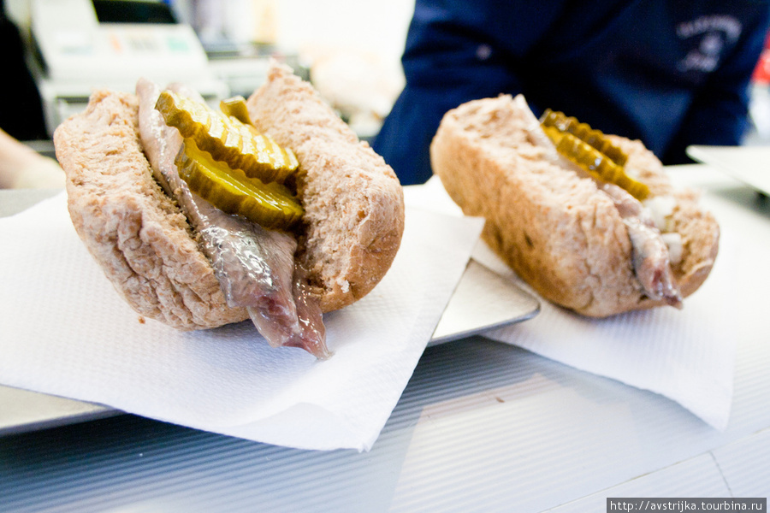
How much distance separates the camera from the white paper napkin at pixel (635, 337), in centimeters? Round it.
25
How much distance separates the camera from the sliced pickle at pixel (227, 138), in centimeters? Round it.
20
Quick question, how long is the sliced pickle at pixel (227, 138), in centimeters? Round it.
5
